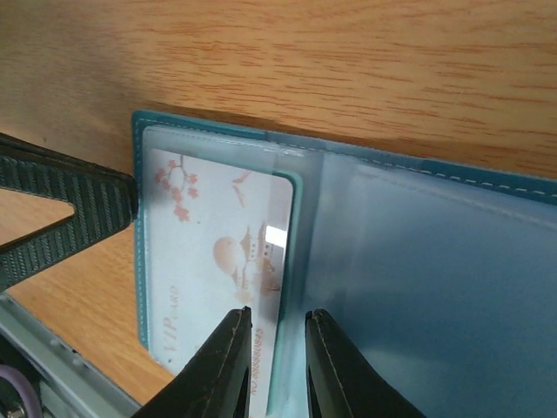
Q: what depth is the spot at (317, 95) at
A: From the lens, the spot at (317, 95) is about 9 cm away.
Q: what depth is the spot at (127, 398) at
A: From the lens, the spot at (127, 398) is about 22 cm away.
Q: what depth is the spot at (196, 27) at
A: From the lens, the spot at (196, 27) is about 11 cm away.
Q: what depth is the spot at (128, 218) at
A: From the lens, the spot at (128, 218) is about 11 cm away.
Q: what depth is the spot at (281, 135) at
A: From the lens, the spot at (281, 135) is about 10 cm away.
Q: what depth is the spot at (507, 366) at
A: From the lens, the spot at (507, 366) is about 7 cm away.
